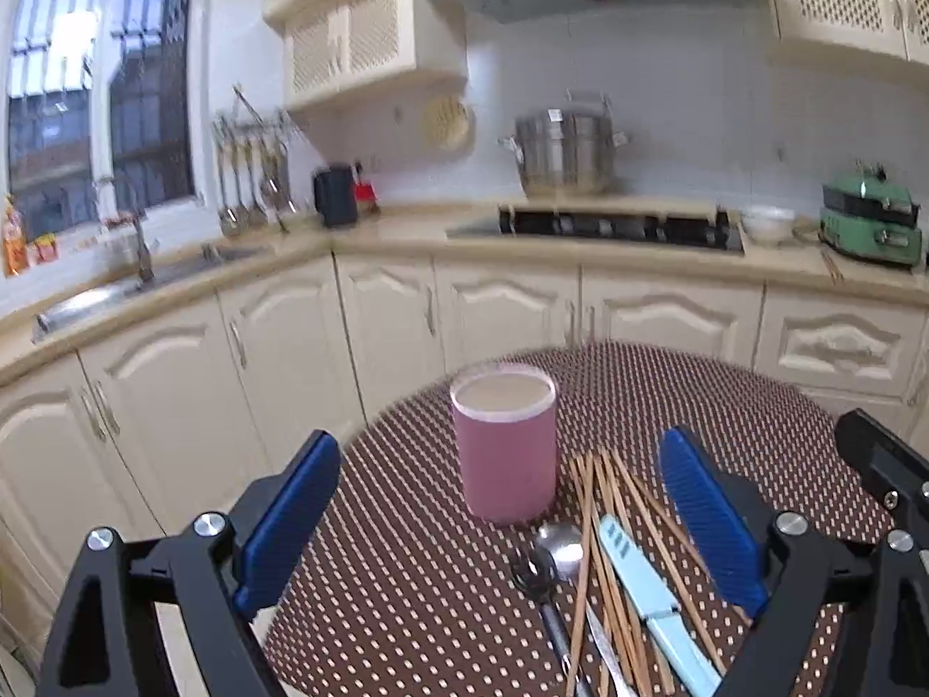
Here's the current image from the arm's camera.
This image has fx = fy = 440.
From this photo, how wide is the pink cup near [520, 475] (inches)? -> 3.0 inches
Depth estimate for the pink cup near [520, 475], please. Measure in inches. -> 12.3 inches
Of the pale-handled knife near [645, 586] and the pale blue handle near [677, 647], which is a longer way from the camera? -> The pale-handled knife
